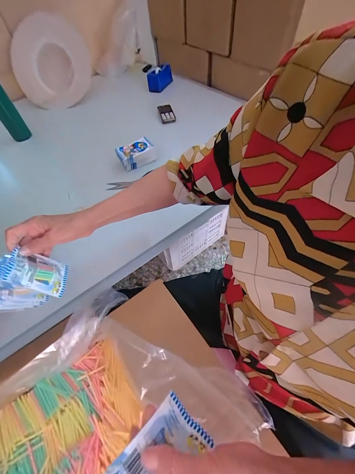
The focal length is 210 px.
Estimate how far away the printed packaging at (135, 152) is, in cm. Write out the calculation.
Edge pixels: (119, 160), (154, 147)
Physical size: about 11.6 cm
Size in the image = sqrt((154 - 119)^2 + (160 - 147)^2) = 37 px
Depth = focal length * physical size / size in the image = 210 * 11.6 / 37 = 65.8 cm
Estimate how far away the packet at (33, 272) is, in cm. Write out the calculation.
Edge pixels: (0, 261), (66, 283)
Physical size: about 12.0 cm
Size in the image = sqrt((66 - 0)^2 + (283 - 261)^2) = 70 px
Depth = focal length * physical size / size in the image = 210 * 12.0 / 70 = 36.0 cm
